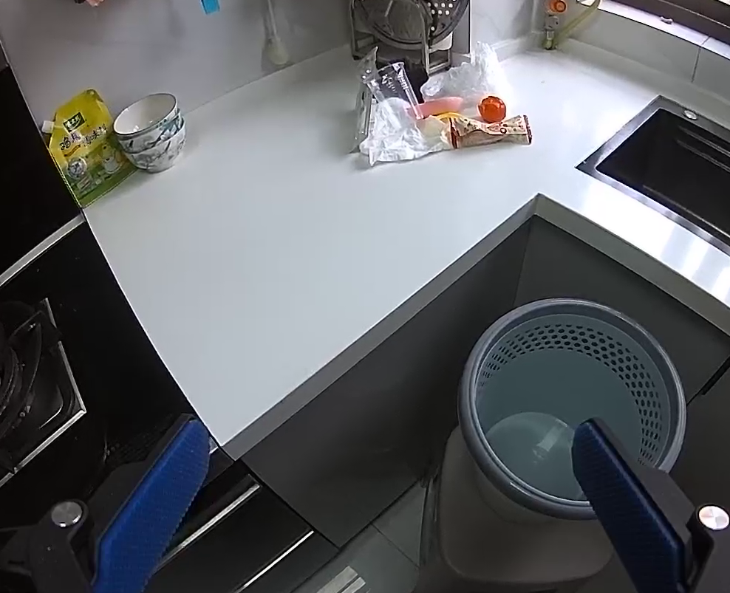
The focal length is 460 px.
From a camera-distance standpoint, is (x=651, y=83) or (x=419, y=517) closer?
(x=651, y=83)

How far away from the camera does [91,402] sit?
42.1cm

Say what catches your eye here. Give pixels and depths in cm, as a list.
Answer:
- printed wrapper (491, 134): 63.7 cm
- counter (273, 256): 53.4 cm

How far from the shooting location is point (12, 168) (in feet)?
1.714

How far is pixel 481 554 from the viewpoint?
57.8 centimetres

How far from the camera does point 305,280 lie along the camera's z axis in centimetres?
50.3

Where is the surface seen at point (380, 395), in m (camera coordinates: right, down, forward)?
(0.020, 0.128, 0.575)

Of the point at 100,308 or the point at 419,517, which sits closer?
the point at 100,308

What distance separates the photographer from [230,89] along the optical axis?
807mm

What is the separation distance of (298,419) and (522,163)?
18.42 inches

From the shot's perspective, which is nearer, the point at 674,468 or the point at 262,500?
the point at 262,500

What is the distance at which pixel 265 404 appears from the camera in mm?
407

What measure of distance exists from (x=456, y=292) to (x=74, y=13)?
0.743 m

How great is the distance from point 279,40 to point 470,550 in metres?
0.979

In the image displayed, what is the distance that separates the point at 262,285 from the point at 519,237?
1.195 ft

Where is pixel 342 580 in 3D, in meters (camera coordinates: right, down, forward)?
(-0.065, 0.699, 0.958)

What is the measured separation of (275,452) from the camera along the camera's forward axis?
47.4 cm

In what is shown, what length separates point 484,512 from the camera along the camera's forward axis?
2.025 ft
